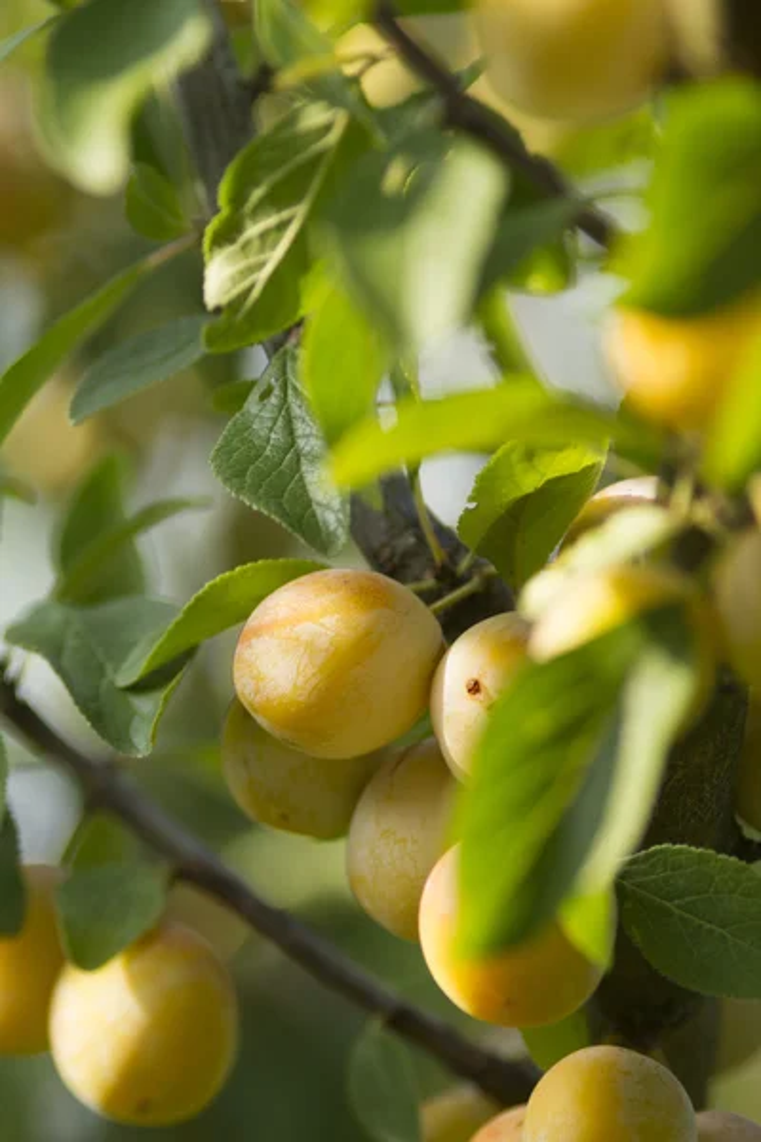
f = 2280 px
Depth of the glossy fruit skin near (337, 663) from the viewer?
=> Approx. 33.2 cm
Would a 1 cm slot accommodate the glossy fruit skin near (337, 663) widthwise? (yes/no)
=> No
